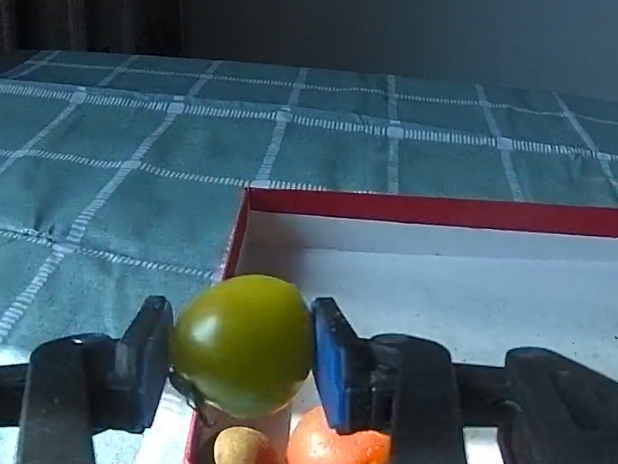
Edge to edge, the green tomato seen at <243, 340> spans 0.028m.
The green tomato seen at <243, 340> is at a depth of 0.123m.
